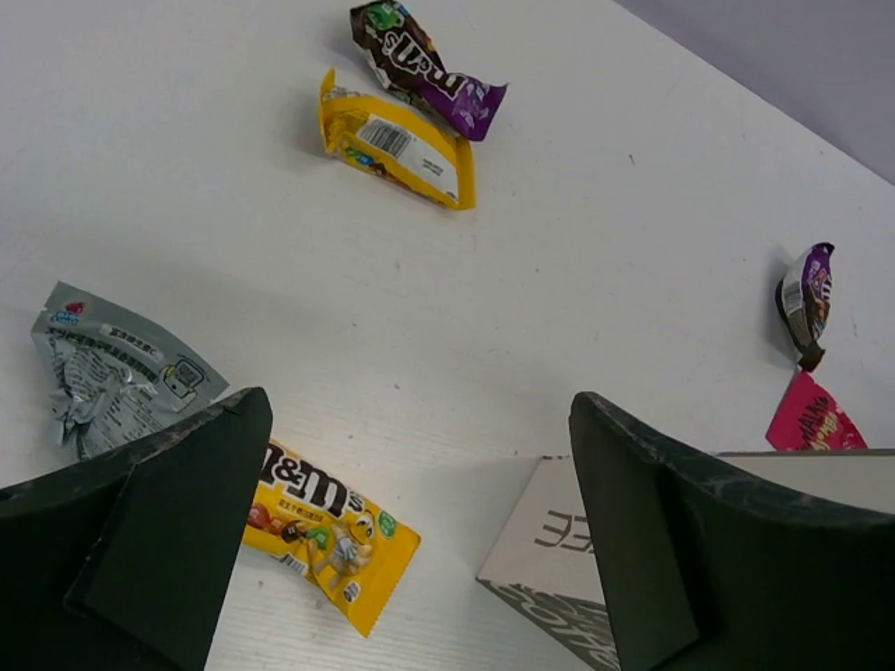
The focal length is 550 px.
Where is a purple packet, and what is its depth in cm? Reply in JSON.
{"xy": [803, 292], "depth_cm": 49.5}
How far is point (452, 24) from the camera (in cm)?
44.0
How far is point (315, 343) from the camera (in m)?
0.335
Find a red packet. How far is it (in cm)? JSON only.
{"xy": [808, 420], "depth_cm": 49.9}
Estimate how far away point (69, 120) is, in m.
0.306
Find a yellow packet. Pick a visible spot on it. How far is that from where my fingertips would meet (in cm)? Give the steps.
Where the fingertips would meet: at (417, 402), depth: about 14.9 cm
Yellow packet: at (378, 136), depth: about 34.7 cm
Forward = object depth - fingertip depth = 34.7 - 14.9 = 19.8 cm
Right of the fingertips: about -3.2 cm
Down from the fingertips: about -14.6 cm
Straight-line distance = sqrt(forward^2 + right^2 + down^2) = sqrt(19.8^2 + (-3.2)^2 + (-14.6)^2) = 24.8 cm
